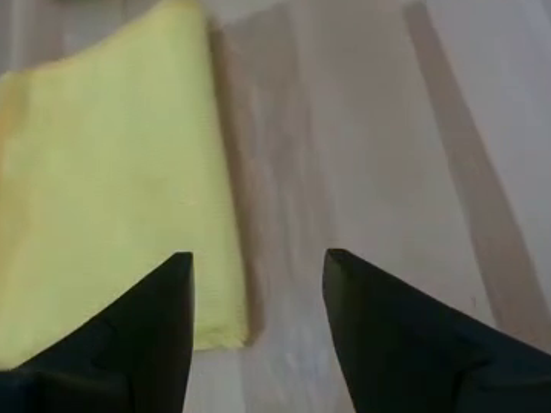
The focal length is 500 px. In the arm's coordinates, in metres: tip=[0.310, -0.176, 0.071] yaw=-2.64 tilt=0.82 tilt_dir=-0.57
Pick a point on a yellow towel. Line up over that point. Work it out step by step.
Yellow towel: at (105, 189)
Going straight down, the gripper lands at: (344, 309)
Gap right in the picture ≈ -0.111 m
Gap up in the picture ≈ 0.062 m
Picture right, in the arm's axes = (cos(yaw), sin(yaw)) = (cos(-2.64), sin(-2.64)) = (-0.877, -0.481)
Picture up, in the arm's axes = (-sin(yaw), cos(yaw)) = (0.481, -0.877)
Move = gap right · picture right + gap up · picture up = -0.111 · (-0.877, -0.481) + 0.062 · (0.481, -0.877) = (0.127, -0.001) m
Goal = tip + move = (0.310, -0.176) + (0.127, -0.001) = (0.437, -0.177) m
Length of the move = √(0.127² + (-0.001)²) = 0.127 m
Lined up before the move (within 0.02 m)? 0.127 ≥ 0.02, so no
